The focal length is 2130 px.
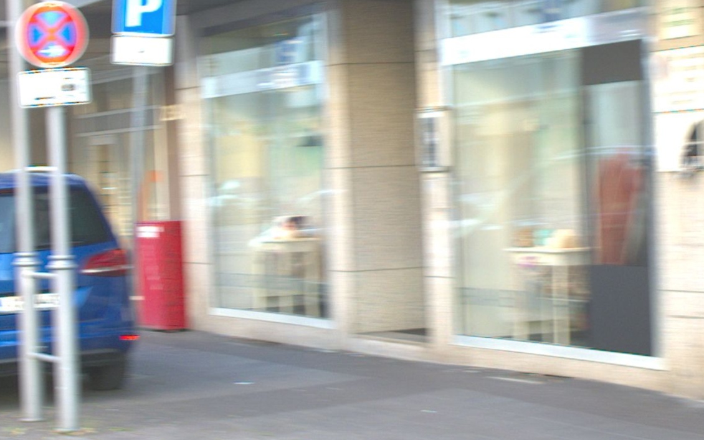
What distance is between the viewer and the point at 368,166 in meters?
18.0

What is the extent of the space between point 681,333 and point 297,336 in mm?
6391

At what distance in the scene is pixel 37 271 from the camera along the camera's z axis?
600 inches

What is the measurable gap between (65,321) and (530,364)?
3.37 meters

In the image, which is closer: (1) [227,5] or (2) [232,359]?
(2) [232,359]

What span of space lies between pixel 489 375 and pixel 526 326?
1385 millimetres

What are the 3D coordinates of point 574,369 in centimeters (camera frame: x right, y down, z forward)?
(154, 103, 1484)

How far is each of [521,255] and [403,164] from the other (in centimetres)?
198

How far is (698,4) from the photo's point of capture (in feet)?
43.3

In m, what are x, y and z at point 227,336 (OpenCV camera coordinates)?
(-1.16, 1.08, 19.86)

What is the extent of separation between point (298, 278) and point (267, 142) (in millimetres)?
1377

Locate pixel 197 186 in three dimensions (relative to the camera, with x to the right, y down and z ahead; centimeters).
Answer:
(-160, -35, 2203)

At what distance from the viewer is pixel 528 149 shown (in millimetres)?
16347

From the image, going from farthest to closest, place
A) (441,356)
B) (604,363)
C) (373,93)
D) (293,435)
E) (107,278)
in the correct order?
(373,93) > (441,356) > (107,278) > (604,363) > (293,435)

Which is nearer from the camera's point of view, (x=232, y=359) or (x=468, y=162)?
(x=468, y=162)

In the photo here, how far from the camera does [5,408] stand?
15.2 meters

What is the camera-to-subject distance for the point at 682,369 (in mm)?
13604

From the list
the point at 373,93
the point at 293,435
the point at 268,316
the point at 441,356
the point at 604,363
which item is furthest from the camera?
the point at 268,316

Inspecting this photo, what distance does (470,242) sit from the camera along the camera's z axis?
16.2 metres

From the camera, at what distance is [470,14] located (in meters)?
16.2

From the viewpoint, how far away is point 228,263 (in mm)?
20903

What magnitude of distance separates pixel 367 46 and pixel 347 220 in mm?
1490

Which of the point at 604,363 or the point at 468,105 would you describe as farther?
the point at 468,105
